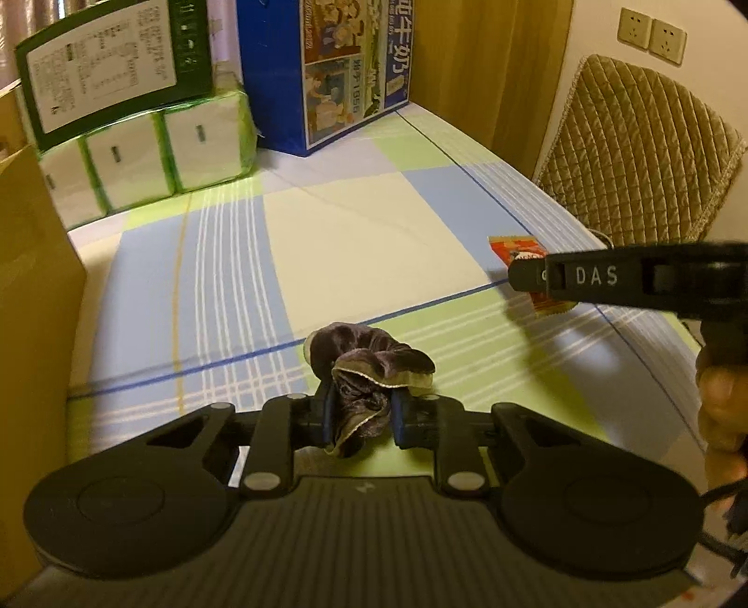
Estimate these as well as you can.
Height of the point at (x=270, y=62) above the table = 114 mm
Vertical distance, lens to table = 175 mm
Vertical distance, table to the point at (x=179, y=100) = 101 mm
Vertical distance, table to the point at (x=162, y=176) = 27 mm
